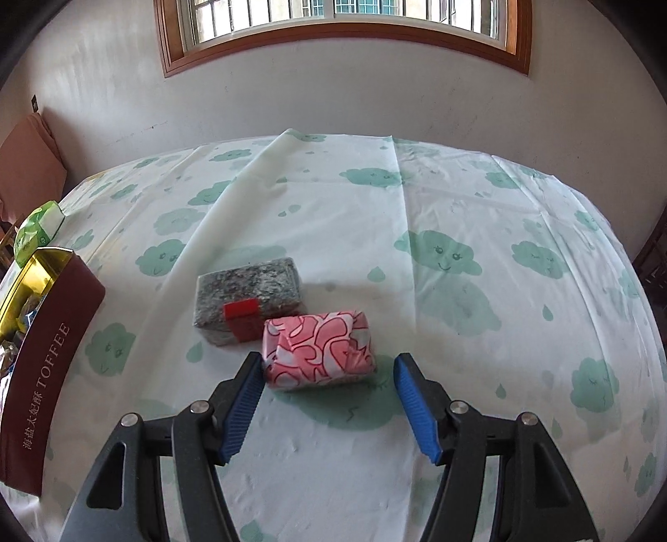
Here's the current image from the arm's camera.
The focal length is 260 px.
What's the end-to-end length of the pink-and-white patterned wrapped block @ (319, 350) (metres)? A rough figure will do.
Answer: 0.05 metres
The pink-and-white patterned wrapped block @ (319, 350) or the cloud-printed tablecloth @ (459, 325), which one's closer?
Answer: The pink-and-white patterned wrapped block
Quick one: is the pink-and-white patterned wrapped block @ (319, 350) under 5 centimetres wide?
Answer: Yes
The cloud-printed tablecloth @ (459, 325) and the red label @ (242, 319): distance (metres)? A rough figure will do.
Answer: 0.12 metres
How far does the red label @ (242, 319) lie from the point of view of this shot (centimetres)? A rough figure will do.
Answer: 12 centimetres
